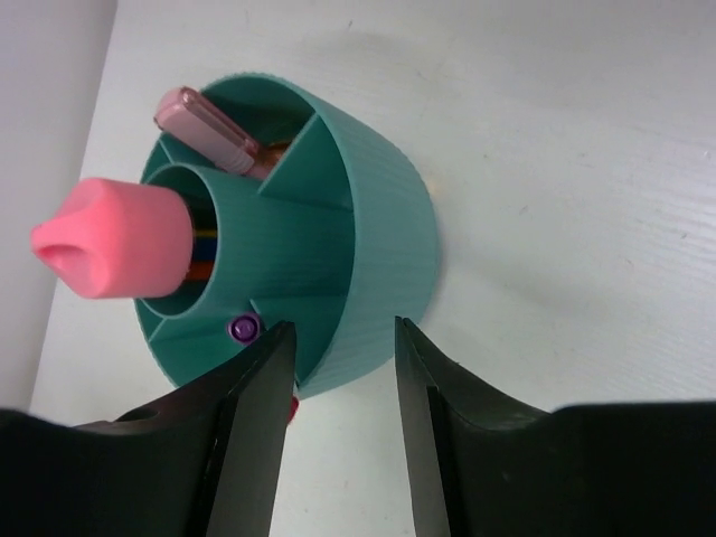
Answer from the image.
1. Tell me how far into the scene pixel (x=482, y=149) sits, measured from the camera. Reply in plain English.
The camera depth at pixel (x=482, y=149) is 22.3 cm.
2. From the viewpoint of this shot, is pixel (x=222, y=351) under 18 cm away? Return a boolean.
false
3. I want to know how far pixel (x=482, y=149) is from pixel (x=261, y=290). Reply in plain English.
From pixel (x=482, y=149) to pixel (x=261, y=290) it is 13.1 cm.
4. how about pixel (x=648, y=145), is it farther than 30 cm from the camera
Return a boolean.
false
5. What's the distance to pixel (x=531, y=138) from the camera position? Reply in plain English.
In this image, the depth of pixel (x=531, y=138) is roughly 21.0 cm.
6. What is the depth value of pixel (x=492, y=352)? Reply in plain English.
Along the camera's viewing axis, pixel (x=492, y=352) is 21.8 cm out.
7. How far is pixel (x=516, y=225) away from pixel (x=648, y=145)? Reply in plain English.
Pixel (x=516, y=225) and pixel (x=648, y=145) are 6.2 cm apart.
